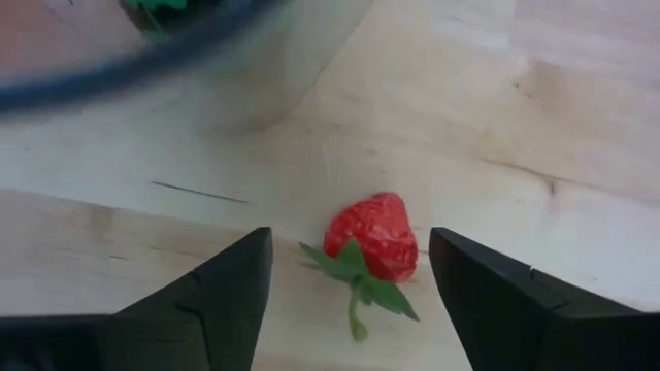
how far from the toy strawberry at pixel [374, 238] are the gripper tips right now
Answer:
0.9cm
